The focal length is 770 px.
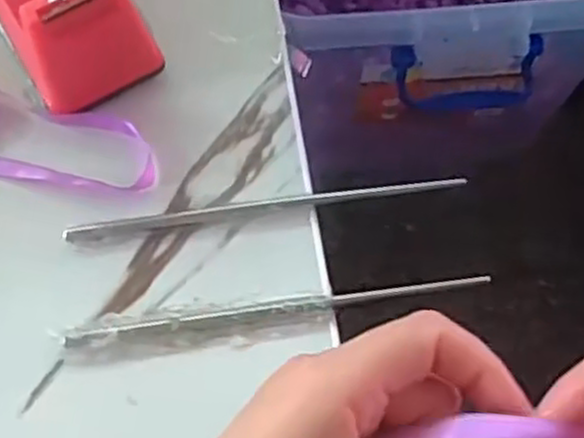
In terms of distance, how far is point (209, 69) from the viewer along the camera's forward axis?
0.387 metres

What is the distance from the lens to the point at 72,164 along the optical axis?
1.190ft

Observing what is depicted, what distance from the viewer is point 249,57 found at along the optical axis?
38.8cm

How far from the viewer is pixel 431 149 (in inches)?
30.42

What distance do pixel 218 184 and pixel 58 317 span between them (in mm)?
94

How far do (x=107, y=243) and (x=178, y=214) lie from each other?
35 mm

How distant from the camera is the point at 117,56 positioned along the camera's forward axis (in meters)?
0.351

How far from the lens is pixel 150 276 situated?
0.342 m

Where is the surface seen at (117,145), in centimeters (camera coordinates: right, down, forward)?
(-8.4, -3.5, 36.2)

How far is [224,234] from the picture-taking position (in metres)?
0.348

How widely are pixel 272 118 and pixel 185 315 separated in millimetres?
107

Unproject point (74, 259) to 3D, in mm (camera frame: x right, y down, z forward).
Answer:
(-99, 18, 342)

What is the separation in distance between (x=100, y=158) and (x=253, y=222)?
8.1cm

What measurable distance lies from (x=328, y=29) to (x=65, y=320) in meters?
0.308

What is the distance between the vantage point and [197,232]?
348 mm

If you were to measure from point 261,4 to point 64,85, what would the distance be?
0.117m

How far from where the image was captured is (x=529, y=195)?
1.089m

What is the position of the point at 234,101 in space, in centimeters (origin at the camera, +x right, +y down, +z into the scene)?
(-2.9, -5.8, 37.8)
